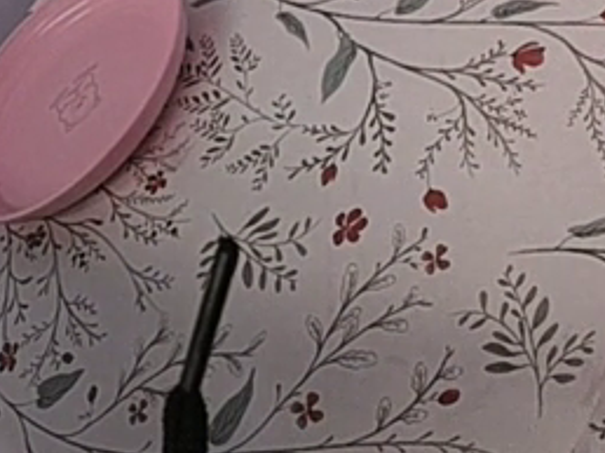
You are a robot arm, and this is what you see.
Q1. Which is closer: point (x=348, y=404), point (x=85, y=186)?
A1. point (x=348, y=404)

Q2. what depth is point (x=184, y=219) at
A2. 15.4 inches.

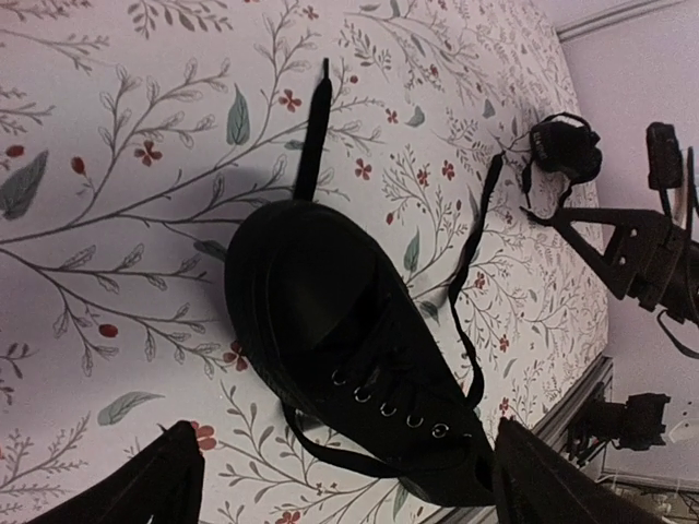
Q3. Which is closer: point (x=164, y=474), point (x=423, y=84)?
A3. point (x=164, y=474)

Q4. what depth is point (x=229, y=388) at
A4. 6.4 inches.

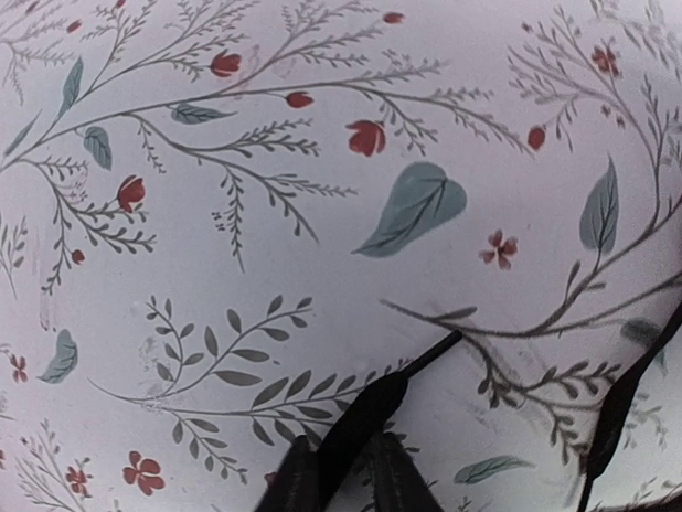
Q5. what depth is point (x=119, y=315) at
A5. 4.1 inches.

